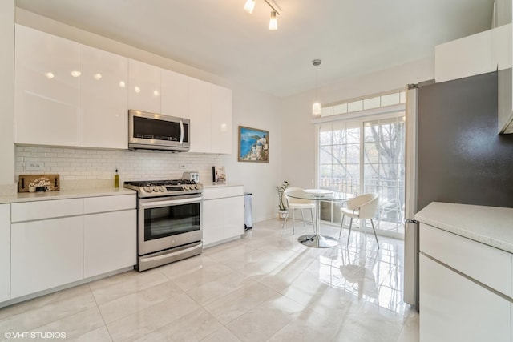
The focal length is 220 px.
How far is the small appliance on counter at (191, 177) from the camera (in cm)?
349.6
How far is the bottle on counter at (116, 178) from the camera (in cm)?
287.4
